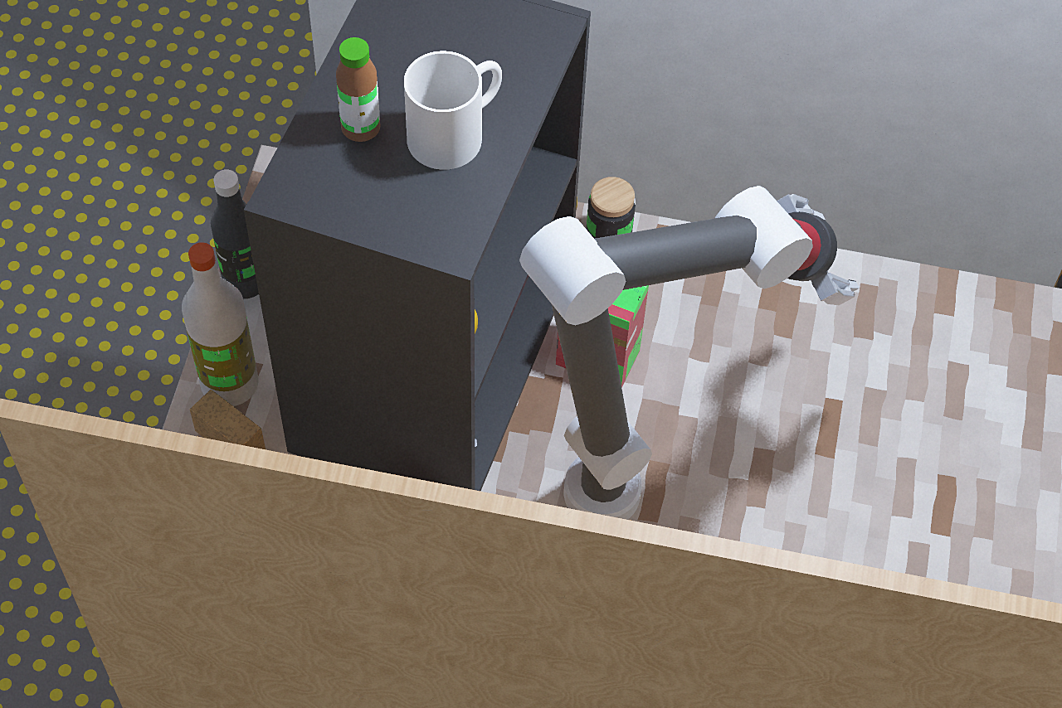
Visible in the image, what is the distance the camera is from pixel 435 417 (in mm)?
2253

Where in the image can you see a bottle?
(218, 331)

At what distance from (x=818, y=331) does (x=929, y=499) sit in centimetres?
28.0

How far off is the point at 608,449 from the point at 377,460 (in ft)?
1.012

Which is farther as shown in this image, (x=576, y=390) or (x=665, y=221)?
(x=665, y=221)

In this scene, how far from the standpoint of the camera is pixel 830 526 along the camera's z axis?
2.438 meters

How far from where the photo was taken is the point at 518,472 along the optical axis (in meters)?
2.467

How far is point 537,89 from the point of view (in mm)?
2107

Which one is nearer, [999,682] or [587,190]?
[999,682]

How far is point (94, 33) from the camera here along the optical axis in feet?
13.135

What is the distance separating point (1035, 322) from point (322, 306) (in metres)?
1.029

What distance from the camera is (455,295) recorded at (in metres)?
2.010

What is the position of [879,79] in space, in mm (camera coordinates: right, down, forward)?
(504, -397, 2783)

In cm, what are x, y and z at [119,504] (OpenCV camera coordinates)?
(-43.3, 15.8, 202.3)

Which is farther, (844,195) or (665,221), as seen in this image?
(844,195)

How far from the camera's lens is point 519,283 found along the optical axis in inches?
90.13

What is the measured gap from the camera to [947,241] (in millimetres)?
3077

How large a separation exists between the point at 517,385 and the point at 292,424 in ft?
1.009
